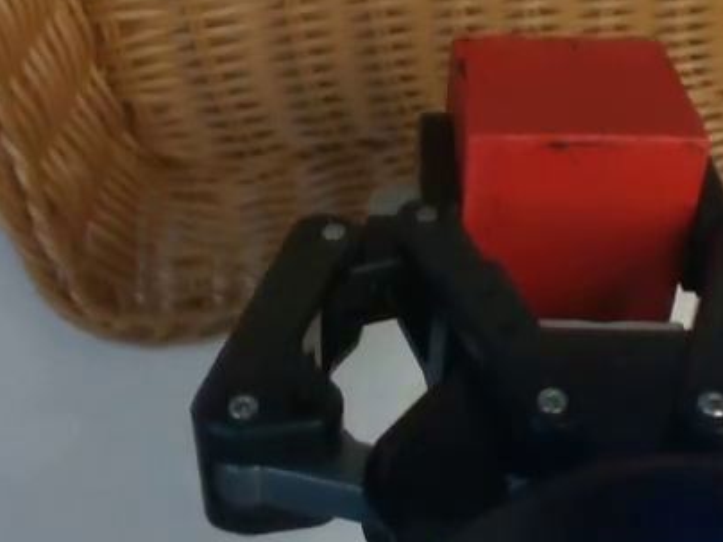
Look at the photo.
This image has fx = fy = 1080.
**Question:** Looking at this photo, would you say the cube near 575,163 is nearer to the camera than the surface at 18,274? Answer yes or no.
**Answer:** Yes.

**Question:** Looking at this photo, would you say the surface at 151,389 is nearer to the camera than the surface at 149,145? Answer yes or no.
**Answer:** No.

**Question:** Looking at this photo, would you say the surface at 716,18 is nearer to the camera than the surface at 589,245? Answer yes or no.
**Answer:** No.

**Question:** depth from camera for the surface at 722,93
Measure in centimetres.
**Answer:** Somewhere near 37.9 centimeters.

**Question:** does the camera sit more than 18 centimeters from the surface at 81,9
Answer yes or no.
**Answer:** Yes.

